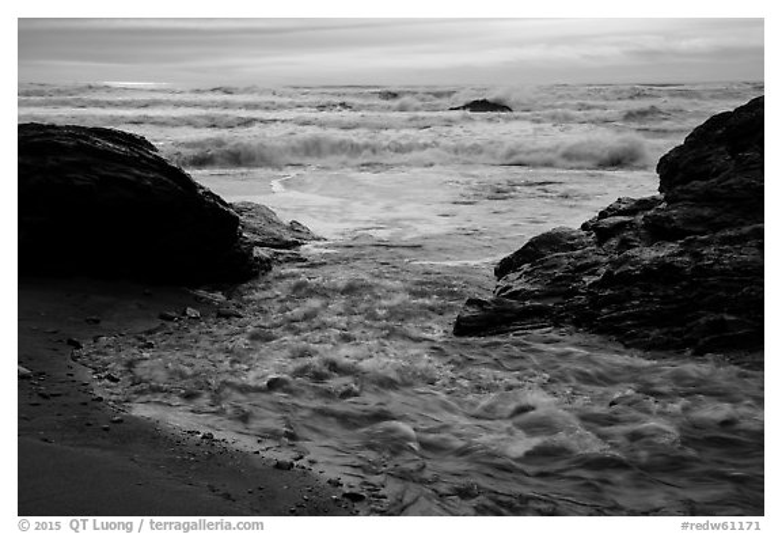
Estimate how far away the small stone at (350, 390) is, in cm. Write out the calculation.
Edge pixels: (338, 393), (360, 390)
Actual size ≈ 13.6 cm
Size in the image = sqrt((360 - 338)^2 + (393 - 390)^2) = 22 px
Focal length ≈ 770 px
Distance from the camera = focal length * actual size / size in the image = 770 * 13.6 / 22 = 476.0 cm
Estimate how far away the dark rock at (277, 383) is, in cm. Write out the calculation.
Edge pixels: (265, 385), (289, 381)
Actual size ≈ 15.2 cm
Size in the image = sqrt((289 - 265)^2 + (385 - 381)^2) = 24 px
Distance from the camera = focal length * actual size / size in the image = 770 * 15.2 / 24 = 487.7 cm
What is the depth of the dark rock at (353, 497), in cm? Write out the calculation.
Edge pixels: (342, 495), (365, 499)
Actual size ≈ 10.5 cm
Size in the image = sqrt((365 - 342)^2 + (499 - 495)^2) = 23 px
Distance from the camera = focal length * actual size / size in the image = 770 * 10.5 / 23 = 351.5 cm
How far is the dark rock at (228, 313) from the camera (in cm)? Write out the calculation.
Edge pixels: (216, 313), (242, 313)
Actual size ≈ 21.3 cm
Size in the image = 242 - 216 = 26 px
Distance from the camera = focal length * actual size / size in the image = 770 * 21.3 / 26 = 630.8 cm
